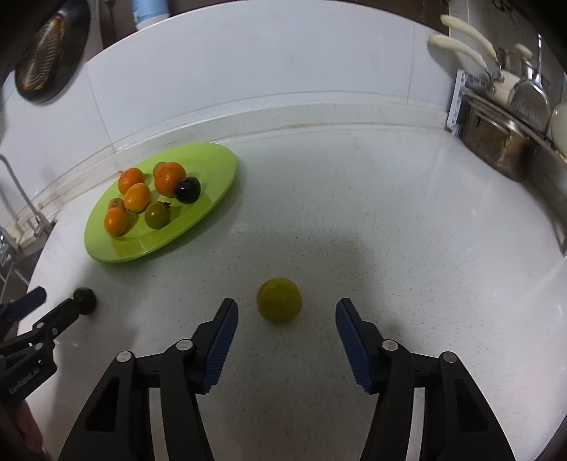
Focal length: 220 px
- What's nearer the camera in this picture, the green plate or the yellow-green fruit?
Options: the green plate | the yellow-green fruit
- the yellow-green fruit
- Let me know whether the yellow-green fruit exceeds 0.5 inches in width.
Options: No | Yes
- Yes
